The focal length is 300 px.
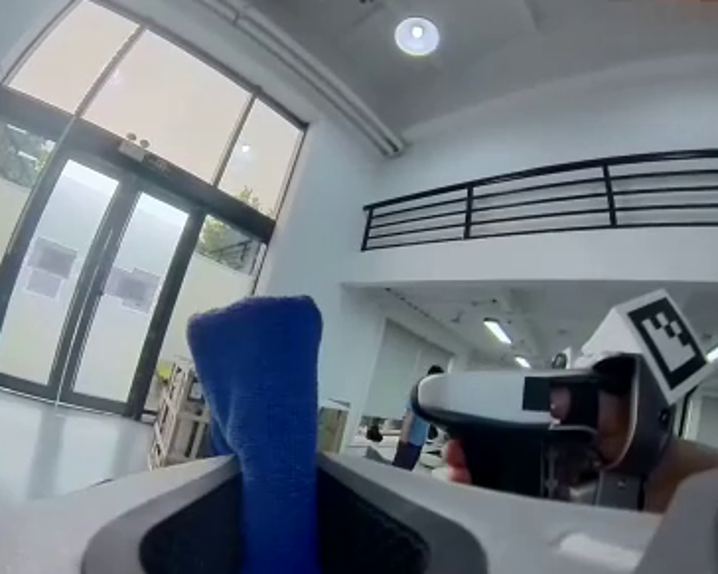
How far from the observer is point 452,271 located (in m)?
3.22

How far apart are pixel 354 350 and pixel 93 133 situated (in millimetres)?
4240

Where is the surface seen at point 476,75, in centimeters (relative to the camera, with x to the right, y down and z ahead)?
(176.4, -294.3, 380.4)

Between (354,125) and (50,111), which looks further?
(354,125)

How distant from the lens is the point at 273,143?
3721 millimetres

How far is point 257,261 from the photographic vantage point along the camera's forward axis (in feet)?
11.62

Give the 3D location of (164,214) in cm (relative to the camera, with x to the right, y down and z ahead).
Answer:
(-198.3, -81.1, 264.5)

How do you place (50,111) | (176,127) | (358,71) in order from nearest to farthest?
(50,111) < (176,127) < (358,71)

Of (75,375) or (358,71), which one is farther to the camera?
(358,71)

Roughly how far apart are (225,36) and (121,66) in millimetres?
1285

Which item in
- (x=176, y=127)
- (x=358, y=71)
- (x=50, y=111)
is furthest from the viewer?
(x=358, y=71)

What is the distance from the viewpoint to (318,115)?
12.904 feet

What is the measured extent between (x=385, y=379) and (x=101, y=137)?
528.3 cm

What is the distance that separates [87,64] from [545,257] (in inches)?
194.53

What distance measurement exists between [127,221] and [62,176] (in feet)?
2.59

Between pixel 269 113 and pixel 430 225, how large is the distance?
2.62 metres

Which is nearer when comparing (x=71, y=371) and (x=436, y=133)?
(x=71, y=371)

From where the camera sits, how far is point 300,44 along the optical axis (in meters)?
3.39

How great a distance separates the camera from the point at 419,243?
362.7cm

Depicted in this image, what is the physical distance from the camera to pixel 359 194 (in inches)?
175.77

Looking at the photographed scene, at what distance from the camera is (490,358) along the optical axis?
23.393 ft

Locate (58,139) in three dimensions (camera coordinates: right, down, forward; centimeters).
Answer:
(-269.5, -150.7, 175.8)

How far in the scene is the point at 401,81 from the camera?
4.24 metres
